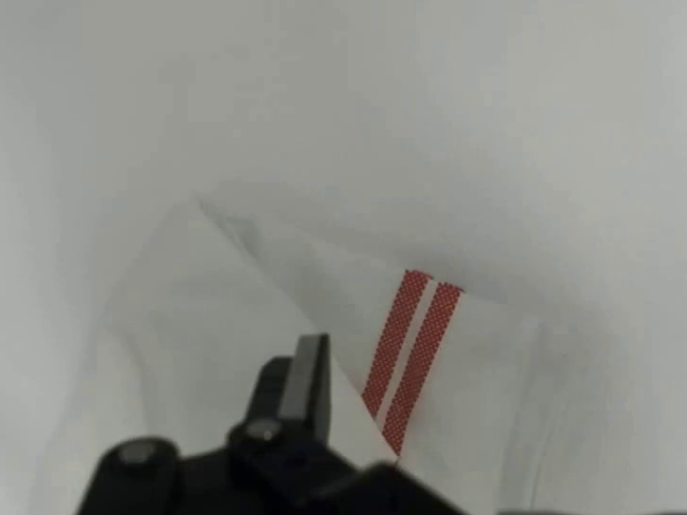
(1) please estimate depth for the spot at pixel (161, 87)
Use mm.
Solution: 290 millimeters or so.
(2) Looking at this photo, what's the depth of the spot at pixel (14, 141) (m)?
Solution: 0.286 meters from the camera.
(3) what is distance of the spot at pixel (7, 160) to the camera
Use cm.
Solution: I'd estimate 28.6 centimeters.
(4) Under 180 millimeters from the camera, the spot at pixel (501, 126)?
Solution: No
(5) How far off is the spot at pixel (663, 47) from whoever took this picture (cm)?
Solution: The spot at pixel (663, 47) sits about 30.1 centimeters away.
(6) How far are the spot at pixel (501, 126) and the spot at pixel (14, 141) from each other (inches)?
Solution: Approximately 7.8 inches.
